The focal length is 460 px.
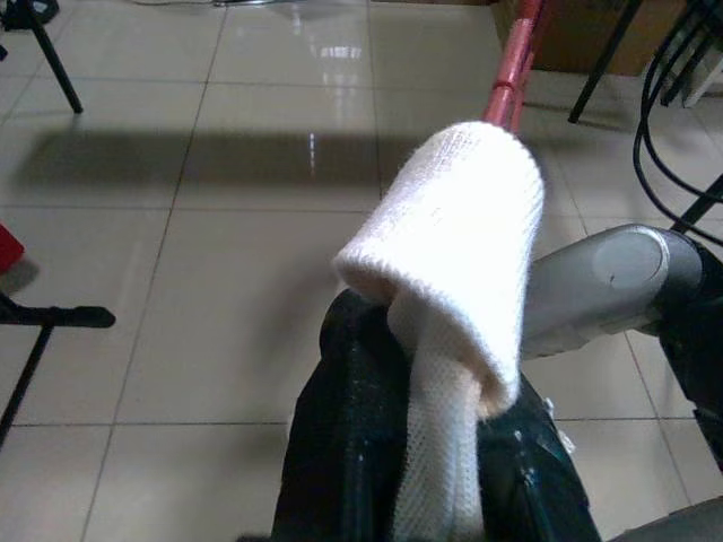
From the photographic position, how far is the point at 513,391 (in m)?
0.062

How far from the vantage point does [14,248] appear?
2.927 ft

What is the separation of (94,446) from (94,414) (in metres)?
0.060

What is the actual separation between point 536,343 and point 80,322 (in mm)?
943

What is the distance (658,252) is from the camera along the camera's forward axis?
0.326 m

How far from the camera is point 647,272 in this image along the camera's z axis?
1.068ft

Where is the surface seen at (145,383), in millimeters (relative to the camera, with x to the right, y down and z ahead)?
(-454, 233, 929)

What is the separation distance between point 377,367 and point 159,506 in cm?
96.0

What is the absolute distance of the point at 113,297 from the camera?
39.67 inches

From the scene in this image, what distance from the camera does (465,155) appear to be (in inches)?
2.79

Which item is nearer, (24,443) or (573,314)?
(573,314)

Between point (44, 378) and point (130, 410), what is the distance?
0.623 ft

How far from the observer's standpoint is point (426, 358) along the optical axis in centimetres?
6.1

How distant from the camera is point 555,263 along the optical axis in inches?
14.47

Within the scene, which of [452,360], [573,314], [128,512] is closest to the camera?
[452,360]

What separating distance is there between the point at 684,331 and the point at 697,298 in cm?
2.5

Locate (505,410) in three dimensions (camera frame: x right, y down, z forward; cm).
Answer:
(1.8, 1.9, 6.1)

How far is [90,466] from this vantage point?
2.800 ft

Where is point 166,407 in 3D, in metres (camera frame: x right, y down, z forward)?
(-0.402, 0.275, 0.911)

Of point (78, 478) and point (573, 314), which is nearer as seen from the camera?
point (573, 314)

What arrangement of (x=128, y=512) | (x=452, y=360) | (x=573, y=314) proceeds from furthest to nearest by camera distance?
(x=128, y=512), (x=573, y=314), (x=452, y=360)

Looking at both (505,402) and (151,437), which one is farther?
(151,437)

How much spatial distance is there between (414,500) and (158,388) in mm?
991
